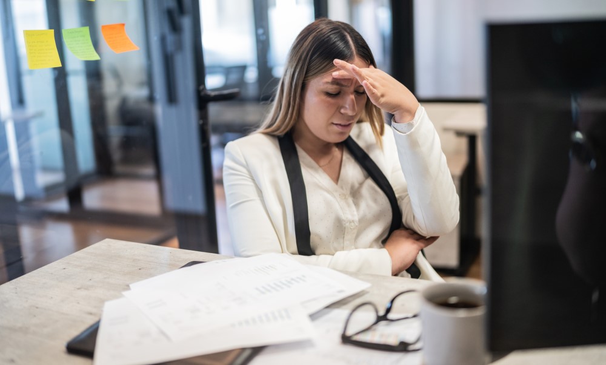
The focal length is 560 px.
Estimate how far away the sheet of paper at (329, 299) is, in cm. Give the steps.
Edges: (302, 305), (370, 284)
Physical size ≈ 12.3 cm
Size in the image = √((370 - 302)² + (305 - 284)²) = 71 px
Depth = focal length × physical size / size in the image = 560 × 12.3 / 71 = 97.0 cm
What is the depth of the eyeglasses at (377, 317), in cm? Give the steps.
Edges: (341, 335), (421, 335)
Physical size ≈ 12.0 cm
Size in the image = 421 - 341 = 80 px
Depth = focal length × physical size / size in the image = 560 × 12.0 / 80 = 84.0 cm
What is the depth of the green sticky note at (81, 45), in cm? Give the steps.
Edges: (74, 27), (87, 60)
Physical size ≈ 10.3 cm
Size in the image = √((87 - 74)² + (60 - 27)²) = 35 px
Depth = focal length × physical size / size in the image = 560 × 10.3 / 35 = 164.8 cm
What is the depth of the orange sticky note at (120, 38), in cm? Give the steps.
Edges: (101, 26), (139, 49)
Physical size ≈ 14.0 cm
Size in the image = √((139 - 101)² + (49 - 26)²) = 44 px
Depth = focal length × physical size / size in the image = 560 × 14.0 / 44 = 178.2 cm
